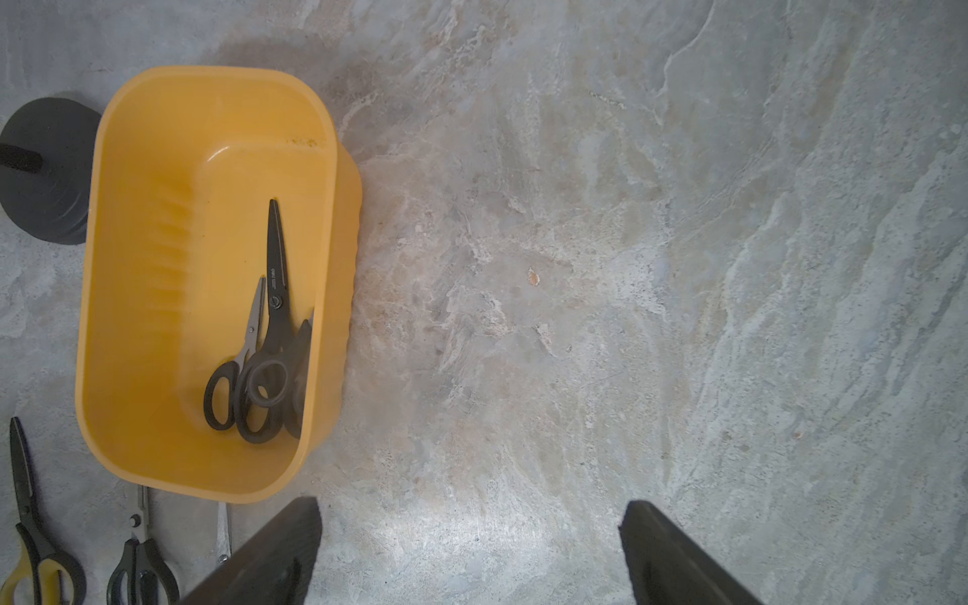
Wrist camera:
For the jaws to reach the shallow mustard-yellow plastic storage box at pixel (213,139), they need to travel 20.4 cm left, 8.7 cm up and 23.5 cm forward.
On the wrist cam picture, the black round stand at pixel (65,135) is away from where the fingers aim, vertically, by 9.1 cm up.
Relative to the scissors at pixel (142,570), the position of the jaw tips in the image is higher.
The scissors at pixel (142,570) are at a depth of 28.8 cm.
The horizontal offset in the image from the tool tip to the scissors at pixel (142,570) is 28.0 cm left.
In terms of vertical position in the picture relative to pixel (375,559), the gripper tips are further up.
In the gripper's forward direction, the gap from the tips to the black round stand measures 25.0 cm.
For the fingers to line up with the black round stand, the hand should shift 33.6 cm left.
